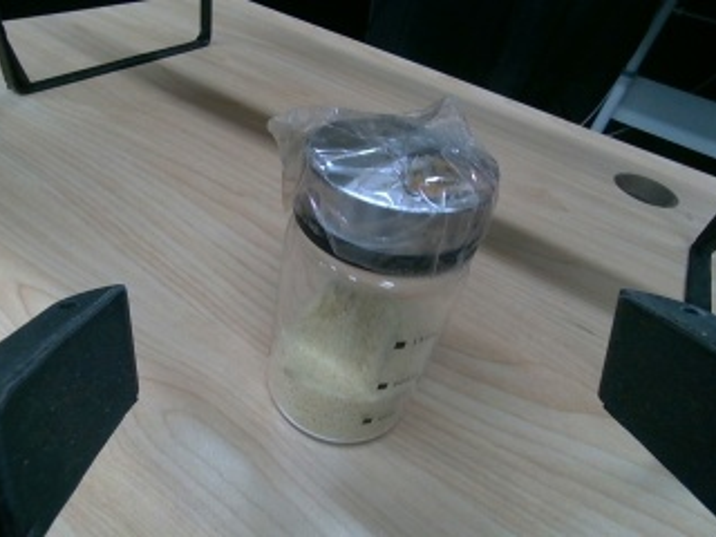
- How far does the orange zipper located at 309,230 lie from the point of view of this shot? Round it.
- No orange zipper in view
